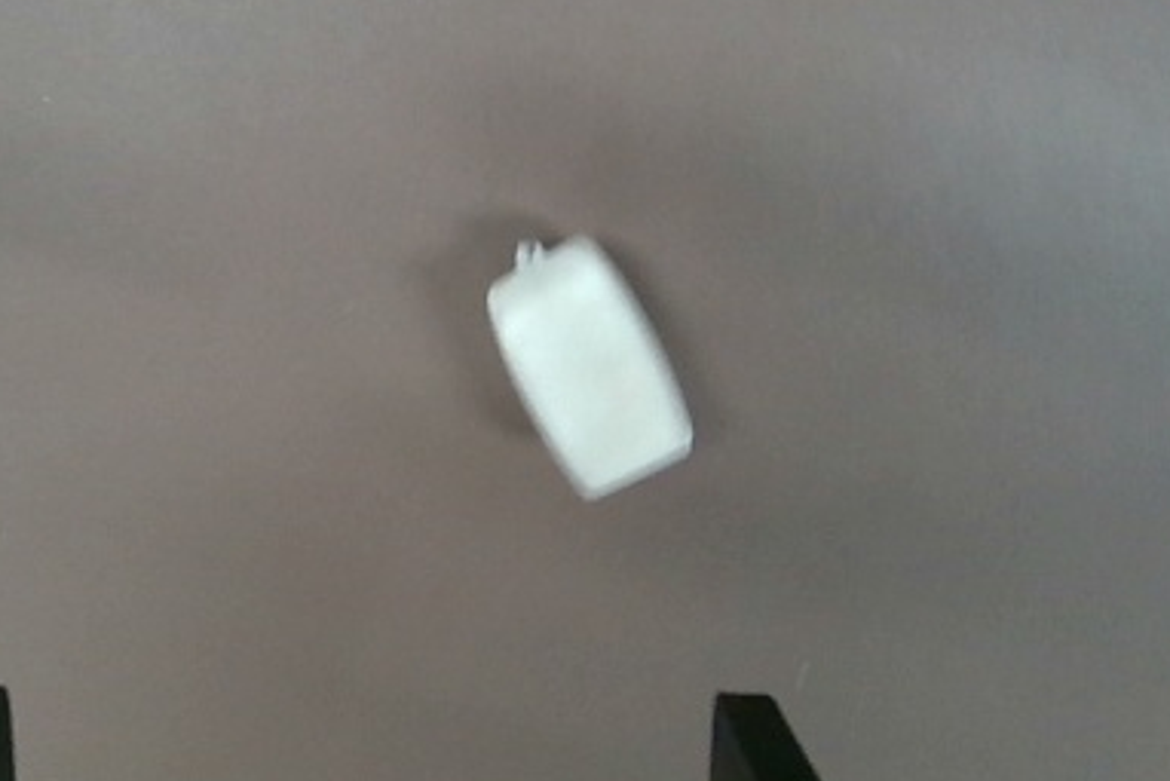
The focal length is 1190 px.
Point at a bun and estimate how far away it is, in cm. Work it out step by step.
Location: (583, 369)
Endpoints: (519, 393), (653, 326)
Span in the image = √((653 − 519)² + (393 − 326)²) = 150 px
Physical span ≈ 3.9 cm
Depth = focal length × physical span / span in the image = 1190 × 3.9 / 150 = 30.9 cm
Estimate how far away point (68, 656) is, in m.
0.374
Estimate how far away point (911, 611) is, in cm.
36.3
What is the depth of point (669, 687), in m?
0.372
